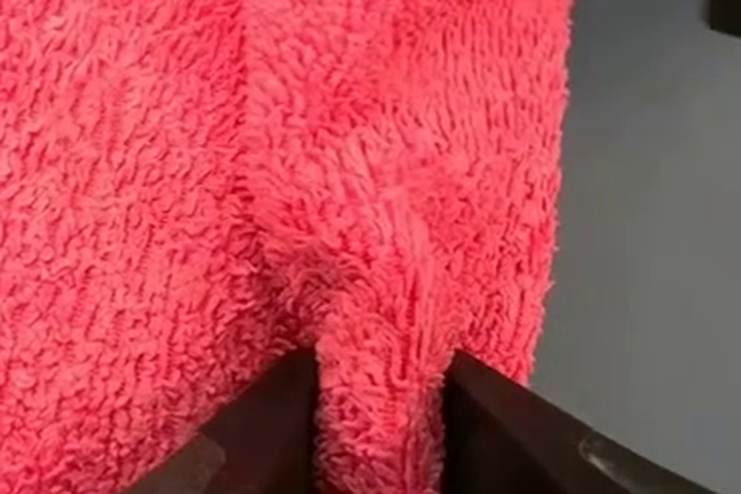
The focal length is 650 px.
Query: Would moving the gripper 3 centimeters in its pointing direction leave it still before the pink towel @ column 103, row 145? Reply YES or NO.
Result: NO.
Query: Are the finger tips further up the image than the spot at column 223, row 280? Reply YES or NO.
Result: NO.
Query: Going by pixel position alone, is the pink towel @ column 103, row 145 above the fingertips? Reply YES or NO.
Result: YES.
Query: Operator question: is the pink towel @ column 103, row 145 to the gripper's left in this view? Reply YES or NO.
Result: YES.
